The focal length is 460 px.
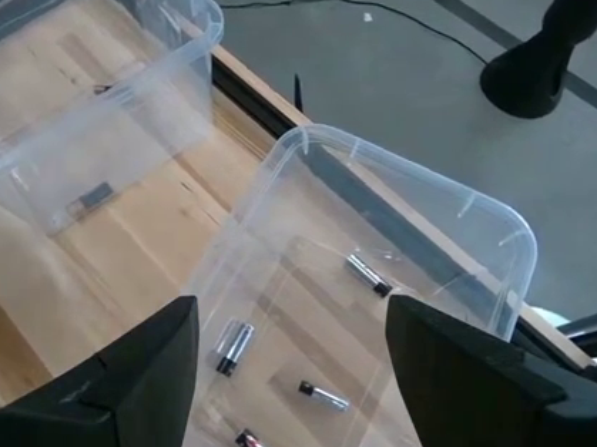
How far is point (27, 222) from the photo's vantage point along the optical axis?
451mm

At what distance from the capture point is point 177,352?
82mm

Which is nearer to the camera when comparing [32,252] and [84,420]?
[84,420]

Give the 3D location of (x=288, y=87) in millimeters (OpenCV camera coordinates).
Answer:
(-40, -478, 1646)

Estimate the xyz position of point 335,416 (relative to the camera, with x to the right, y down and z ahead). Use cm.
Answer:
(3.1, 16.7, 40.0)

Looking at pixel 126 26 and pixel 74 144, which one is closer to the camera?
pixel 74 144

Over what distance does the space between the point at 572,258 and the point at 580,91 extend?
2.153 ft

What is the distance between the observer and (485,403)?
0.070 metres

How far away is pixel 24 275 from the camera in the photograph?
424mm

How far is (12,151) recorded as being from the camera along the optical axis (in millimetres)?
315

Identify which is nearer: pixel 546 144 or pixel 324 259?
pixel 324 259

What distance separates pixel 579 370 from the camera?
423 mm

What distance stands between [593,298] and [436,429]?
158.5 cm

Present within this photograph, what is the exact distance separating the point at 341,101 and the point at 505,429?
5.375ft

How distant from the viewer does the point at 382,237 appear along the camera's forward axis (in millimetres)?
474

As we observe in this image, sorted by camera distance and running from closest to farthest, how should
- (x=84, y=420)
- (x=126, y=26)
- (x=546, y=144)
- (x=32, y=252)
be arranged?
1. (x=84, y=420)
2. (x=32, y=252)
3. (x=126, y=26)
4. (x=546, y=144)

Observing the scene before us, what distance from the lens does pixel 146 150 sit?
17.75 inches

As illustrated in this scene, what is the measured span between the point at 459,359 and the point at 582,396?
0.057 feet

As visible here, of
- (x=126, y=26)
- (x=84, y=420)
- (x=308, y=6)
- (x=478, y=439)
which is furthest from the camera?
(x=308, y=6)

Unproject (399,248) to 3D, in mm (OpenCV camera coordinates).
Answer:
(99, 25, 469)

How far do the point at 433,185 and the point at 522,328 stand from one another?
19.7 cm

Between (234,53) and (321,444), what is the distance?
1557 mm

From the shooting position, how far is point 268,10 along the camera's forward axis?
179.3 centimetres
